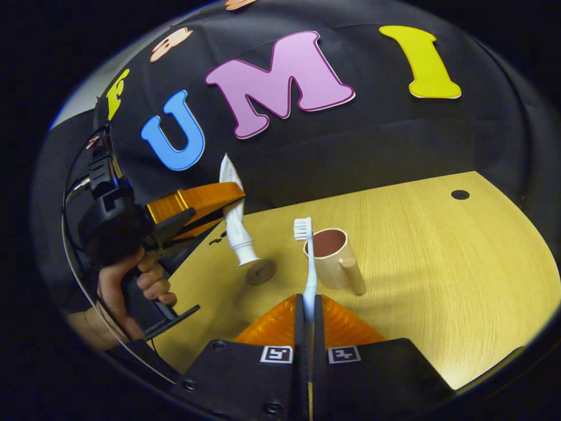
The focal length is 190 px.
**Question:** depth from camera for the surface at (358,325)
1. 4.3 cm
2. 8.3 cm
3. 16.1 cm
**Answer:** 2. 8.3 cm

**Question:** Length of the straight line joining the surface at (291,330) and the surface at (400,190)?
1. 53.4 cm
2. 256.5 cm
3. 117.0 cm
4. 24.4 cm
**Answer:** 1. 53.4 cm

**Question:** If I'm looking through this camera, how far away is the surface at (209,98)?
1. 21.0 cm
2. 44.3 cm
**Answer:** 2. 44.3 cm

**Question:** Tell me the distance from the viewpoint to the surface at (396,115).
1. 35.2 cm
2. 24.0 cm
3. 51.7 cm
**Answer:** 1. 35.2 cm

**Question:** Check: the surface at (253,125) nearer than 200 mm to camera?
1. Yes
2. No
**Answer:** 2. No

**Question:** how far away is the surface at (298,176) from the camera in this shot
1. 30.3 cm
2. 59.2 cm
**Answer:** 2. 59.2 cm

